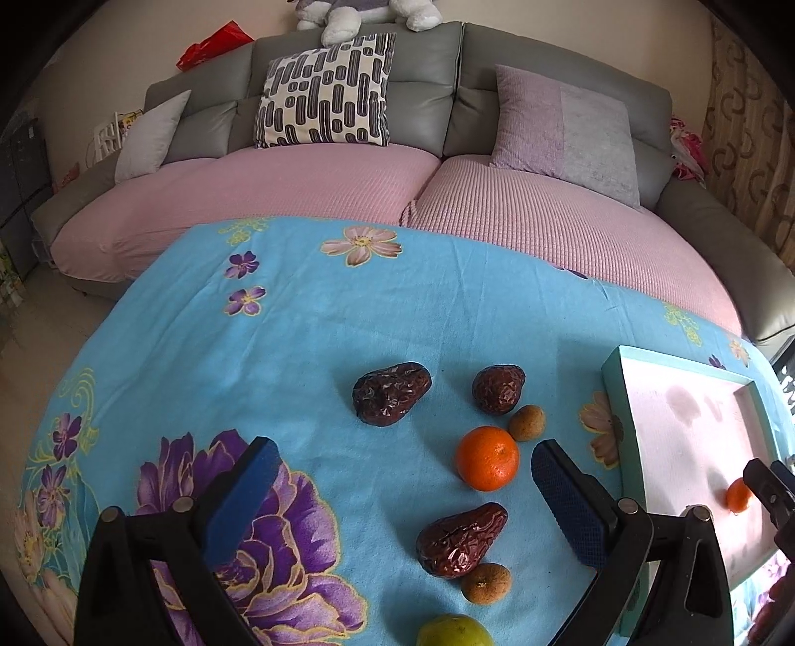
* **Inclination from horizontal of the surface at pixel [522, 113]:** 49 degrees
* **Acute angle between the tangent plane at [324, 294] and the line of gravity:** 90 degrees
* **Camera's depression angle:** 46 degrees
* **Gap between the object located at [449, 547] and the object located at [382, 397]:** 6 cm
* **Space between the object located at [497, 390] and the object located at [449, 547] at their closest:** 6 cm
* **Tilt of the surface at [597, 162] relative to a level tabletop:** 59 degrees
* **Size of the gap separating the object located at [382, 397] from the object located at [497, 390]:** 3 cm
